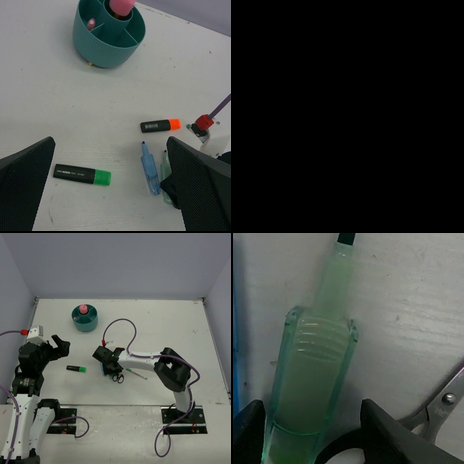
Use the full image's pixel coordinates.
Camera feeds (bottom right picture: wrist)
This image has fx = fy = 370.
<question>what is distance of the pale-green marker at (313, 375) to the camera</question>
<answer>The pale-green marker at (313, 375) is at a depth of 0.131 m.</answer>
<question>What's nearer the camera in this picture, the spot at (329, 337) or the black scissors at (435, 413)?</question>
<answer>Of the spot at (329, 337) and the black scissors at (435, 413), the one in front from the camera's view is the spot at (329, 337).</answer>
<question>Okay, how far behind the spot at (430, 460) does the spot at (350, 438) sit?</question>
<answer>From the camera, the spot at (350, 438) is more distant than the spot at (430, 460) by 0.070 m.</answer>
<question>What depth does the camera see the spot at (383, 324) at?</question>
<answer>Along the camera's viewing axis, the spot at (383, 324) is 0.140 m out.</answer>
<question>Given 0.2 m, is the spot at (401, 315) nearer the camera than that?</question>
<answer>yes</answer>
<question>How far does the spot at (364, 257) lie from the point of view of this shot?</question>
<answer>Looking through the camera, the spot at (364, 257) is about 0.130 m away.</answer>
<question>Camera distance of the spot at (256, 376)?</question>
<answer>The spot at (256, 376) sits 0.144 m from the camera.</answer>
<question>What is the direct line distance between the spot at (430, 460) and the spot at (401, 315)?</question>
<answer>From the spot at (430, 460) to the spot at (401, 315) it is 0.066 m.</answer>
